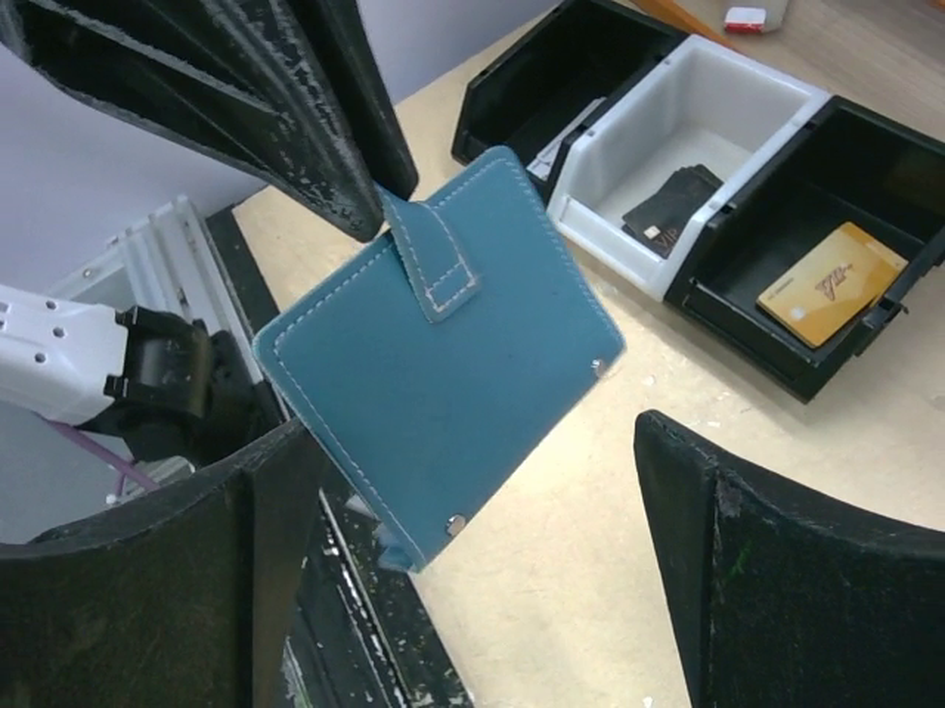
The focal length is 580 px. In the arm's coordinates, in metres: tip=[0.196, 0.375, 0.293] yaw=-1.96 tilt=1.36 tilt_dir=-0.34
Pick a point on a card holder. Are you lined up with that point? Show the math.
Card holder: pixel (431, 362)
Spot straight below the gripper: (494, 447)
Offset right in the picture ≈ -0.011 m
Offset up in the picture ≈ 0.016 m
Picture right, in the arm's axes = (cos(yaw), sin(yaw)) = (cos(-1.96), sin(-1.96)) = (-0.379, -0.925)
Picture up, in the arm's axes = (-sin(yaw), cos(yaw)) = (0.925, -0.379)
Move = offset right * picture right + offset up * picture up = -0.011 * (-0.379, -0.925) + 0.016 * (0.925, -0.379) = (0.019, 0.004) m
Goal = tip + move = (0.196, 0.375) + (0.019, 0.004) = (0.215, 0.379) m
Length of the move = sqrt(0.019^2 + 0.004^2) = 0.019 m
Lined up (within 0.02 m)? 0.019 < 0.02, so yes
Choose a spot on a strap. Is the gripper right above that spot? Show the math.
Strap: pixel (445, 283)
Spot straight below the gripper: (494, 447)
Offset right in the picture ≈ -0.005 m
Offset up in the picture ≈ 0.034 m
Picture right, in the arm's axes = (cos(yaw), sin(yaw)) = (cos(-1.96), sin(-1.96)) = (-0.379, -0.925)
Picture up, in the arm's axes = (-sin(yaw), cos(yaw)) = (0.925, -0.379)
Move = offset right * picture right + offset up * picture up = -0.005 * (-0.379, -0.925) + 0.034 * (0.925, -0.379) = (0.033, -0.008) m
Goal = tip + move = (0.196, 0.375) + (0.033, -0.008) = (0.229, 0.367) m
Length of the move = sqrt(0.033^2 + (-0.008)^2) = 0.034 m
Lined up (within 0.02 m)? 0.034 >= 0.02, so no
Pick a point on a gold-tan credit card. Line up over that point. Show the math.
Gold-tan credit card: pixel (848, 272)
Spot straight below the gripper: (494, 447)
Offset right in the picture ≈ 0.215 m
Offset up in the picture ≈ 0.193 m
Picture right, in the arm's axes = (cos(yaw), sin(yaw)) = (cos(-1.96), sin(-1.96)) = (-0.379, -0.925)
Picture up, in the arm's axes = (-sin(yaw), cos(yaw)) = (0.925, -0.379)
Move = offset right * picture right + offset up * picture up = 0.215 * (-0.379, -0.925) + 0.193 * (0.925, -0.379) = (0.097, -0.272) m
Goal = tip + move = (0.196, 0.375) + (0.097, -0.272) = (0.293, 0.103) m
Length of the move = sqrt(0.097^2 + (-0.272)^2) = 0.289 m
Lined up already (within 0.02 m)? 0.289 >= 0.02, so no
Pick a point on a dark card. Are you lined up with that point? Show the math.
Dark card: pixel (657, 220)
Spot straight below the gripper: (494, 447)
Offset right in the picture ≈ 0.089 m
Offset up in the picture ≈ 0.265 m
Picture right, in the arm's axes = (cos(yaw), sin(yaw)) = (cos(-1.96), sin(-1.96)) = (-0.379, -0.925)
Picture up, in the arm's axes = (-sin(yaw), cos(yaw)) = (0.925, -0.379)
Move = offset right * picture right + offset up * picture up = 0.089 * (-0.379, -0.925) + 0.265 * (0.925, -0.379) = (0.211, -0.183) m
Goal = tip + move = (0.196, 0.375) + (0.211, -0.183) = (0.407, 0.192) m
Length of the move = sqrt(0.211^2 + (-0.183)^2) = 0.279 m
Lined up (within 0.02 m)? 0.279 >= 0.02, so no
